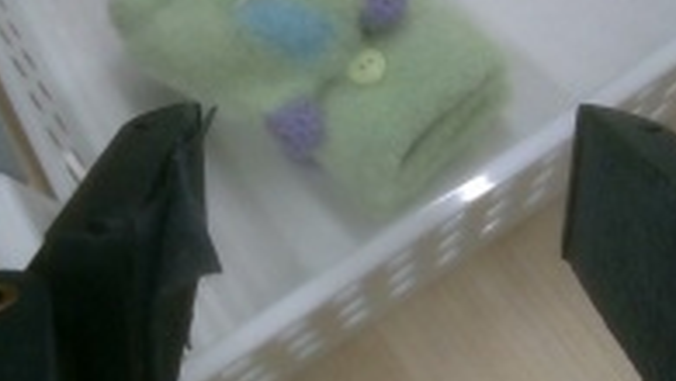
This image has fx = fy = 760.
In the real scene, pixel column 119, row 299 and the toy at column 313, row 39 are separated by 0.15 meters, point to point.
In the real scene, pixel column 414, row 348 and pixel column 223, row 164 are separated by 0.09 meters, point to point.
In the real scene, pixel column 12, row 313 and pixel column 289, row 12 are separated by 0.15 meters, point to point.
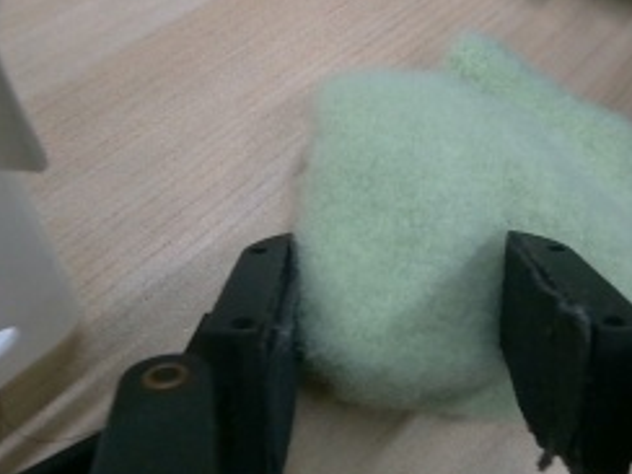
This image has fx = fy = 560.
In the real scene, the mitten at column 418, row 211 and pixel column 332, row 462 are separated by 0.05 meters, point to point.
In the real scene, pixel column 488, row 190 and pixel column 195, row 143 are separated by 0.06 meters, point to point.
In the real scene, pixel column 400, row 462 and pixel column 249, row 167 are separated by 0.07 meters, point to point.
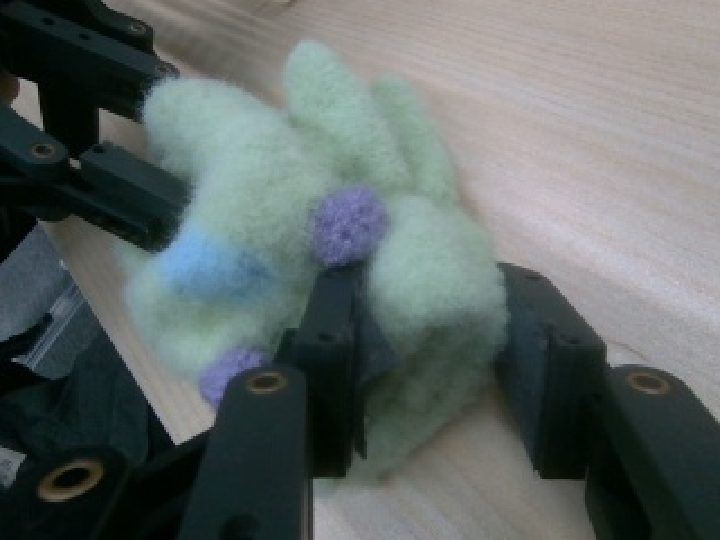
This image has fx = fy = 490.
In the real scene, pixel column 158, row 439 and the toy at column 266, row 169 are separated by 0.20 meters, point to point.
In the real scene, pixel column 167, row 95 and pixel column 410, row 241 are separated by 0.07 meters, point to point.
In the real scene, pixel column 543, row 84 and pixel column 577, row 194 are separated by 0.04 meters, point to point.
